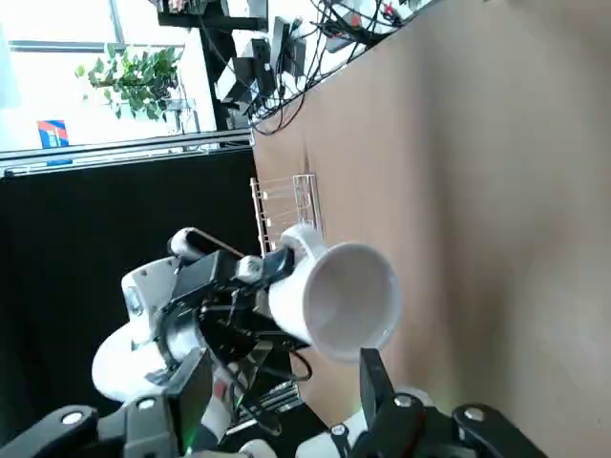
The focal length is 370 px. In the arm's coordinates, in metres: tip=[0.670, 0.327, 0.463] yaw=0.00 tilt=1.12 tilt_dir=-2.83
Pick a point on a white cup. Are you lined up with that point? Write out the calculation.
White cup: at (338, 302)
Going straight down, the gripper lands: right of the image
Error right in the image ≈ -0.100 m
Error up in the image ≈ -0.058 m
Image right, in the arm's axes = (cos(yaw), sin(yaw)) = (cos(0.00), sin(0.00)) = (1.000, 0.000)
Image up, in the arm's axes = (-sin(yaw), cos(yaw)) = (0.000, 1.000)
Move = error right × image right + error up × image up = -0.100 × (1.000, 0.000) + (-0.058) × (0.000, 1.000) = (-0.100, -0.058) m
Goal = tip + move = (0.670, 0.327) + (-0.100, -0.058) = (0.570, 0.269) m
Distance to move = √((-0.100)² + (-0.058)²) = 0.116 m
Lined up (within 0.02 m)? 0.116 ≥ 0.02, so no
